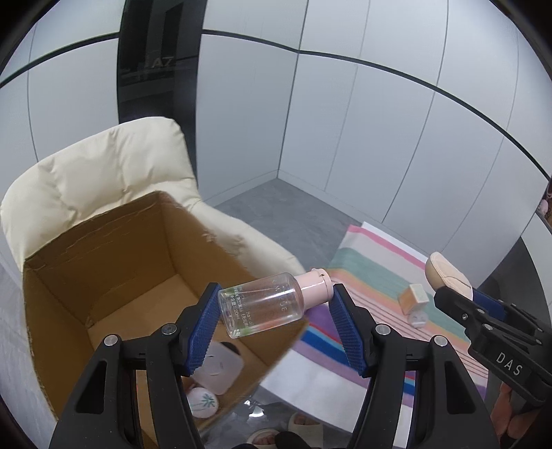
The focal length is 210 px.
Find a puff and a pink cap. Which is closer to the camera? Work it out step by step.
Puff: pixel (444, 273), depth ≈ 13.2 cm
Pink cap: pixel (314, 288), depth ≈ 10.8 cm
Compare the depths: 10.8 < 13.2
Closer to the camera: pink cap
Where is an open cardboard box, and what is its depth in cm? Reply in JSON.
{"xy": [114, 263], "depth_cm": 29.5}
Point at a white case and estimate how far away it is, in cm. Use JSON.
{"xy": [220, 371], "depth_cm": 27.6}
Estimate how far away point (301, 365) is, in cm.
30.0
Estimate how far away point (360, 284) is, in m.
0.441
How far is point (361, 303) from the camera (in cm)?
40.4
